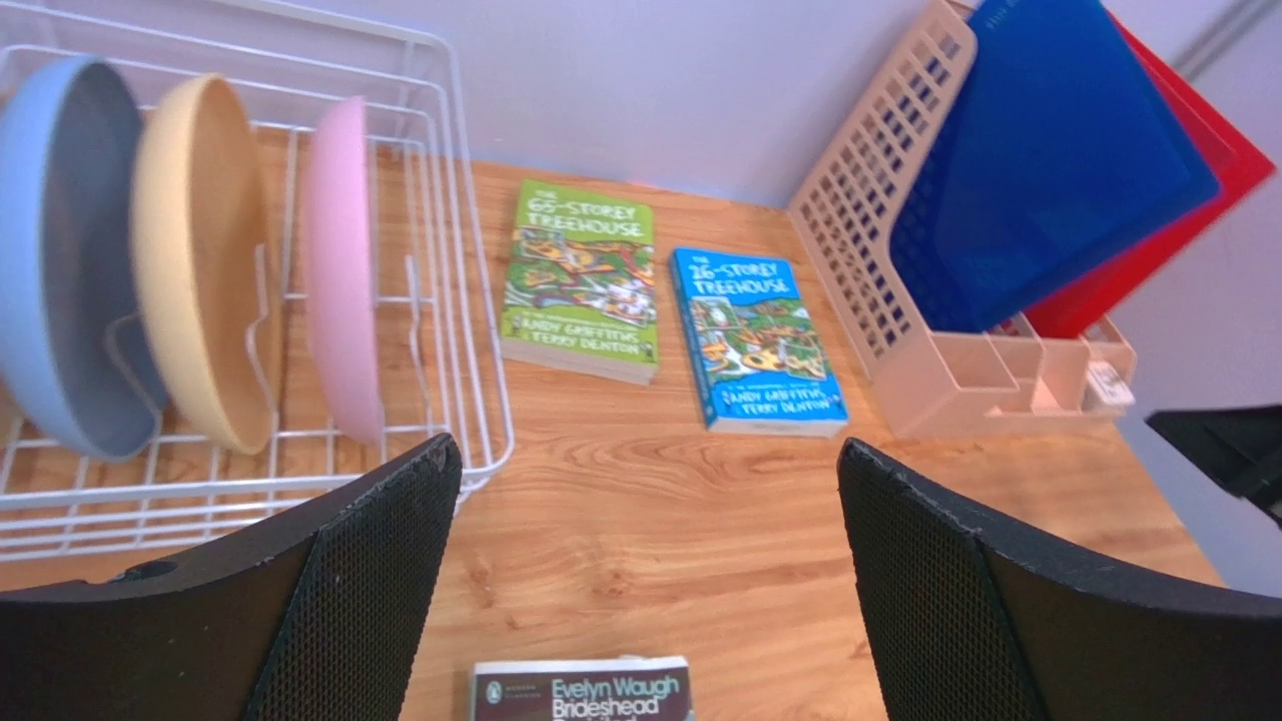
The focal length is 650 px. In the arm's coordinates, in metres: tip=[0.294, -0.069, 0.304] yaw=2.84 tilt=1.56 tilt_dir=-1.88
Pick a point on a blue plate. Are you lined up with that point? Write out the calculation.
Blue plate: at (46, 377)
Spot straight below the gripper: (461, 711)
Error right in the picture ≈ -0.196 m
Error up in the picture ≈ 0.076 m
Picture right, in the arm's axes = (cos(yaw), sin(yaw)) = (cos(2.84), sin(2.84)) = (-0.955, 0.297)
Picture up, in the arm's axes = (-sin(yaw), cos(yaw)) = (-0.297, -0.955)
Move = error right * picture right + error up * picture up = -0.196 * (-0.955, 0.297) + 0.076 * (-0.297, -0.955) = (0.165, -0.131) m
Target = tip + move = (0.294, -0.069) + (0.165, -0.131) = (0.459, -0.200) m
Distance to move = sqrt(0.165^2 + (-0.131)^2) = 0.211 m
Lined up (within 0.02 m)? 0.211 >= 0.02, so no
